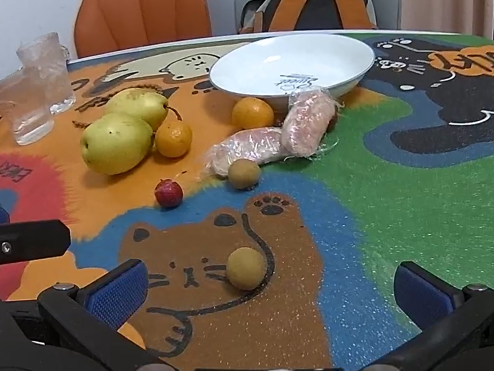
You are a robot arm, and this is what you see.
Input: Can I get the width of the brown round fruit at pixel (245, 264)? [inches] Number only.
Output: 1.0
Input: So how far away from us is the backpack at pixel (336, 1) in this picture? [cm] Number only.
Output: 87.5
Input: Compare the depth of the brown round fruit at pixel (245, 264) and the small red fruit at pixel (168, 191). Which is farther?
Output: small red fruit
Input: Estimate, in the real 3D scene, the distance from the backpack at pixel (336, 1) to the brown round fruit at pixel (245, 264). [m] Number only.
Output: 0.810
